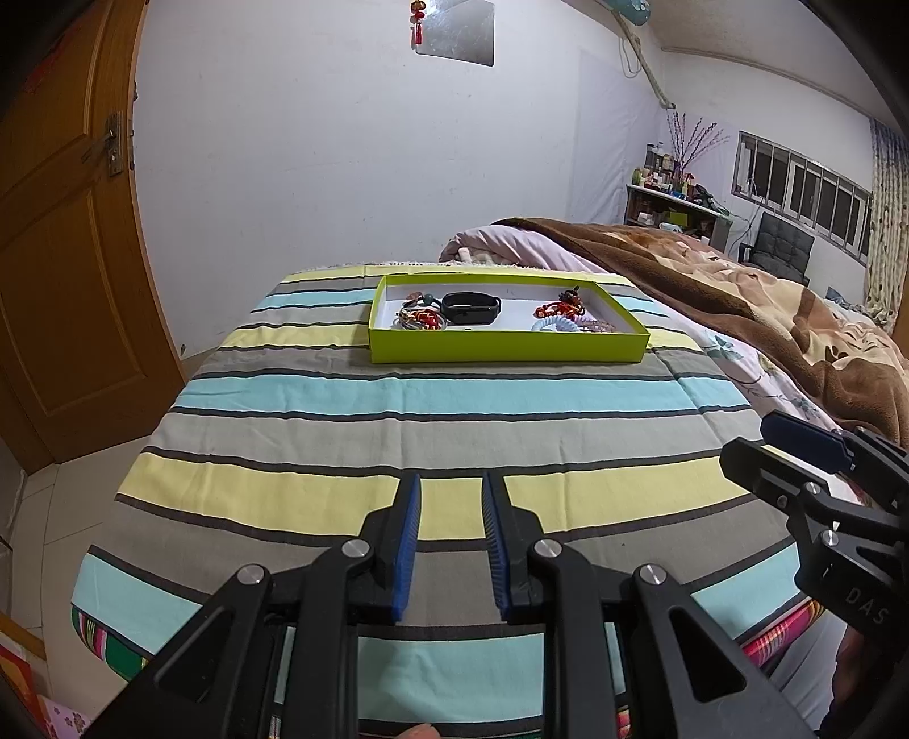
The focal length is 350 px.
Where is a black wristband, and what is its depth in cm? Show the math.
Position in the image: (470, 306)
Endpoints: (440, 308), (501, 308)
Size in pixels = 501 - 440 = 61 px
Physical size: about 6.6 cm
Distance from the camera = focal length * physical size / size in pixels = 350 * 6.6 / 61 = 37.9 cm
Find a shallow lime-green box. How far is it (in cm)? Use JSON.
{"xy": [506, 347], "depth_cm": 30.8}
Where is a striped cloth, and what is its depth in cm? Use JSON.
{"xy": [432, 409], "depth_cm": 26.5}
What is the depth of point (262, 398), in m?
0.265
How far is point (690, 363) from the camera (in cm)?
32.5
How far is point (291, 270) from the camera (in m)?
1.186
